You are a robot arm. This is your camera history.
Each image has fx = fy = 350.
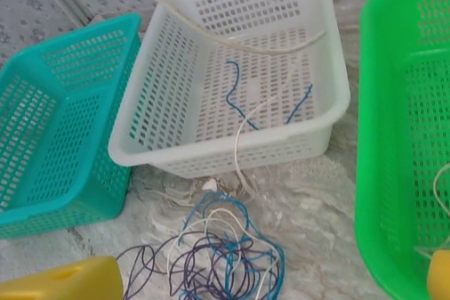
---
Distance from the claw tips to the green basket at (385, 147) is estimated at 0.253 m.
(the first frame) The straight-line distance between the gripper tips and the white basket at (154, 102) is 0.400 m.
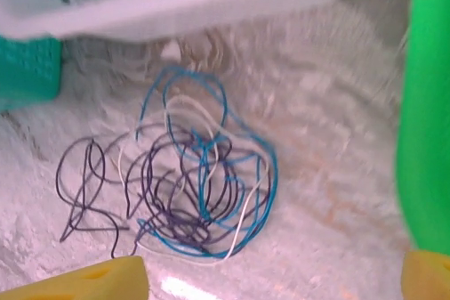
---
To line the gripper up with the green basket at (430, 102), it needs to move 0.063 m right.
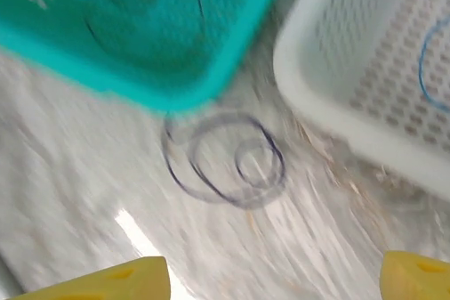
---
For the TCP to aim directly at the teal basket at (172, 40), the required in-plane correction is 0.090 m left and 0.018 m up.
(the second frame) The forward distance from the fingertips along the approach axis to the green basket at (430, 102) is 0.061 m.
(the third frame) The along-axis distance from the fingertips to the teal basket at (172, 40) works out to 0.253 m.
